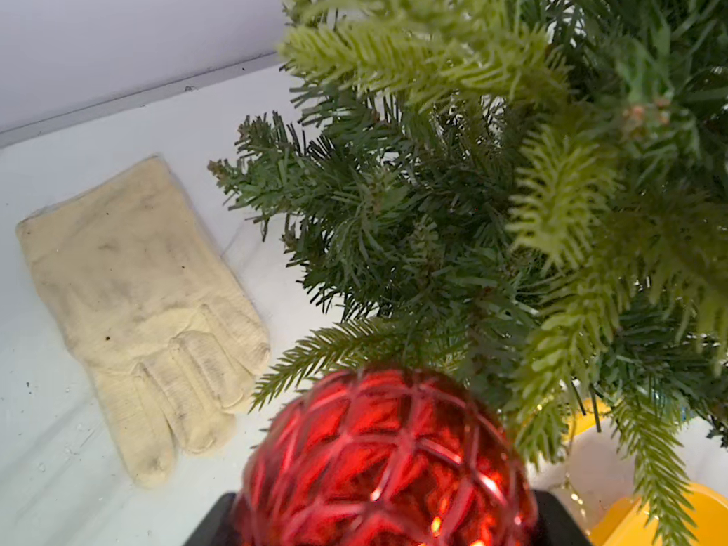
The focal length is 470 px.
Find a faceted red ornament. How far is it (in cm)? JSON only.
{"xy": [385, 511], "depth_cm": 6.8}
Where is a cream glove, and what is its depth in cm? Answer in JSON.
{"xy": [137, 288], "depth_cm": 40.1}
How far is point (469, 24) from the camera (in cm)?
7.9
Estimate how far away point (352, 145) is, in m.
0.195
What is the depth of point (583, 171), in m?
0.085
